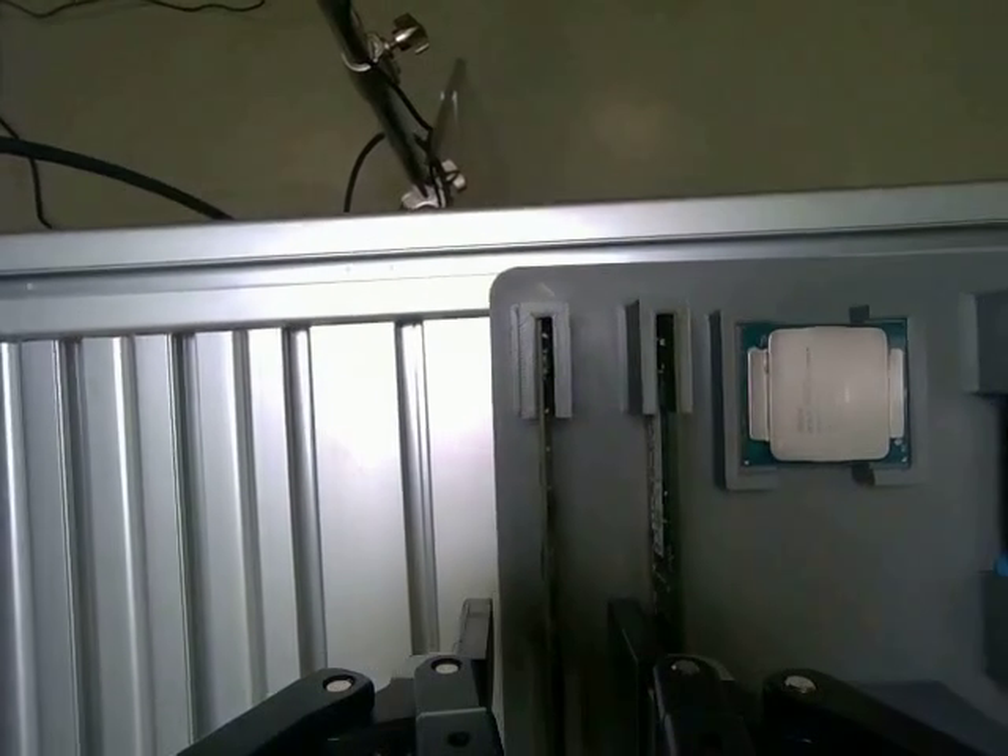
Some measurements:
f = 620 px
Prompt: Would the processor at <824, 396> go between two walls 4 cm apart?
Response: no

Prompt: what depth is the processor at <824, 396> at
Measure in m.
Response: 0.192 m

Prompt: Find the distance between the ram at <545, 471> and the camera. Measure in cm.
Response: 19.9 cm

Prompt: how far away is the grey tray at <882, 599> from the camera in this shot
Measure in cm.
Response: 20.6 cm

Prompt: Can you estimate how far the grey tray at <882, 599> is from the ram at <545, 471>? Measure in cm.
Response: 12.2 cm

